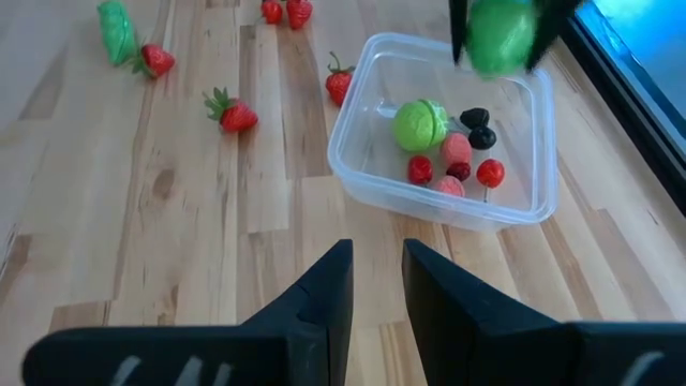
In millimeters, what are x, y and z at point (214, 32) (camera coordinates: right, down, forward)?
(-159, -193, 412)

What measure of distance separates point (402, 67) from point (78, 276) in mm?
334

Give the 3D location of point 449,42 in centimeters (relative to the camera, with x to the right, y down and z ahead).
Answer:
(12.4, -18.7, 42.5)

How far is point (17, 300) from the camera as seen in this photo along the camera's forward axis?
0.842 feet

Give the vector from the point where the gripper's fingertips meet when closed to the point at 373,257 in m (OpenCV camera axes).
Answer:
(0.010, 0.033, 0.178)

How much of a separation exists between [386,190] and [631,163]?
27.6 centimetres

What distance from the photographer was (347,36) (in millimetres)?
420

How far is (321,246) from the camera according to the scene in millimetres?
290

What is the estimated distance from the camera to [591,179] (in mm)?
337

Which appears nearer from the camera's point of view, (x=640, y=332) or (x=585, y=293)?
(x=640, y=332)

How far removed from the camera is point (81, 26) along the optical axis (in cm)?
40.7

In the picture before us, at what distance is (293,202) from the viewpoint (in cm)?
30.8

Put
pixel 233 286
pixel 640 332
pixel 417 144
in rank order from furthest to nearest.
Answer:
1. pixel 417 144
2. pixel 233 286
3. pixel 640 332

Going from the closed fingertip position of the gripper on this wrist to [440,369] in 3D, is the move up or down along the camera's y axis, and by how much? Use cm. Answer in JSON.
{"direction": "down", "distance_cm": 1.9}

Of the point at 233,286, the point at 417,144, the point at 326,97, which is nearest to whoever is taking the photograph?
the point at 233,286

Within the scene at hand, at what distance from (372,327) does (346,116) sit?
16.4 cm

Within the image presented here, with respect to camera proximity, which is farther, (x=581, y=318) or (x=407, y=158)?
(x=407, y=158)

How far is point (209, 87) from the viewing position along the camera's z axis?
0.370 m

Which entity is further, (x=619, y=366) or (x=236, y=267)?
(x=236, y=267)

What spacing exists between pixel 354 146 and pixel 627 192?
0.875 feet

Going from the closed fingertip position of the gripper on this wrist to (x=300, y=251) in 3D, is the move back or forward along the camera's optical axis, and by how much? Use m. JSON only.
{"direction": "forward", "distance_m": 0.177}

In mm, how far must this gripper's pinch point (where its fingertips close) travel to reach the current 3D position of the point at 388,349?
173

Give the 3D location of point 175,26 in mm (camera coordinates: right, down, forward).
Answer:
(-208, -202, 415)

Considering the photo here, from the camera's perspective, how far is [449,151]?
0.328m

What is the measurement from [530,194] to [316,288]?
12.19 inches

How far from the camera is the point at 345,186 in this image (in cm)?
31.5

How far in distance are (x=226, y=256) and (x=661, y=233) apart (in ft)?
1.254
